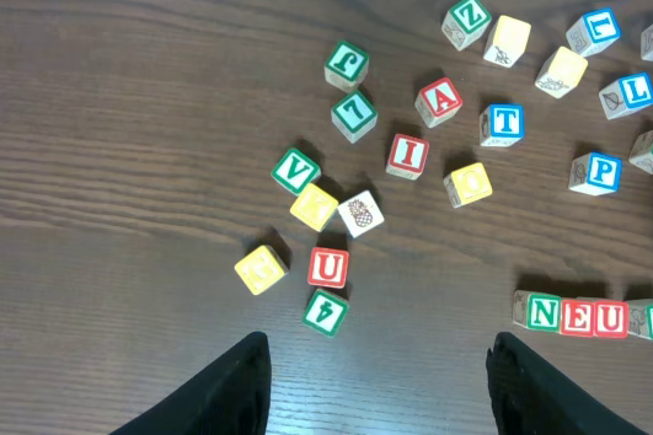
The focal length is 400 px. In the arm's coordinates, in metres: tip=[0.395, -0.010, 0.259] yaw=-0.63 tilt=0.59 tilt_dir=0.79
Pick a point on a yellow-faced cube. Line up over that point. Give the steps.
Yellow-faced cube: pixel (315, 205)
Spot straight below the gripper: (346, 289)
Gap right in the picture ≈ -0.028 m
Gap up in the picture ≈ 0.069 m
Picture right, in the arm's axes = (cos(yaw), sin(yaw)) = (cos(-0.63), sin(-0.63)) = (0.808, -0.589)
Picture up, in the arm's axes = (-sin(yaw), cos(yaw)) = (0.589, 0.808)
Move = gap right × picture right + gap up × picture up = -0.028 × (0.808, -0.589) + 0.069 × (0.589, 0.808) = (0.018, 0.072) m
New position = tip + move = (0.395, -0.010) + (0.018, 0.072) = (0.413, 0.062) m
Length of the move = √(0.018² + 0.072²) = 0.074 m
Lined up before the move (within 0.02 m)? 0.074 ≥ 0.02, so no
